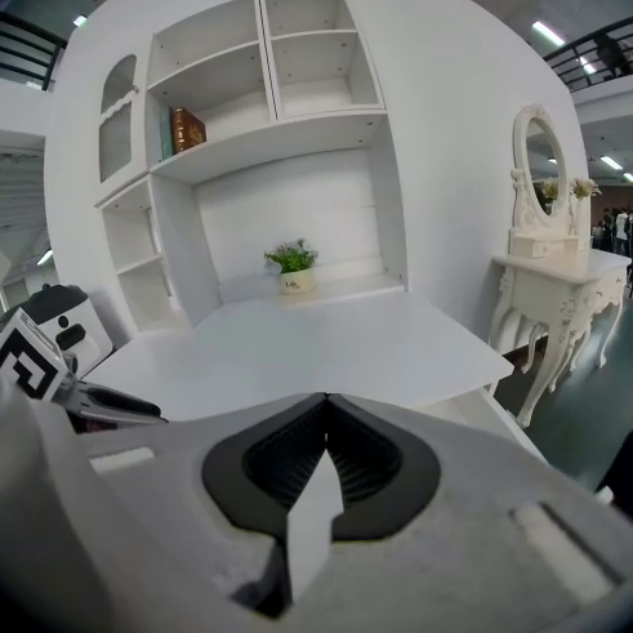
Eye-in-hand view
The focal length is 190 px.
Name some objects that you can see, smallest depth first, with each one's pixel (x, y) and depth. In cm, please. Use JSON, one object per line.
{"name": "white vanity table", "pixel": [397, 348], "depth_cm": 31.9}
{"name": "potted green plant", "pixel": [295, 261], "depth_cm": 61.8}

